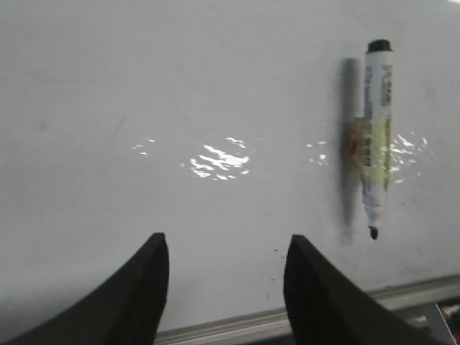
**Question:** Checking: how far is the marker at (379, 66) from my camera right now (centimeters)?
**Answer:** 22.1 cm

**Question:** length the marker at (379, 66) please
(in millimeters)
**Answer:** 130 mm

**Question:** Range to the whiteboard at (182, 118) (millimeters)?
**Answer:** 206 mm

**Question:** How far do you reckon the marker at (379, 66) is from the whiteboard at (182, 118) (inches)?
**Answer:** 4.9 in

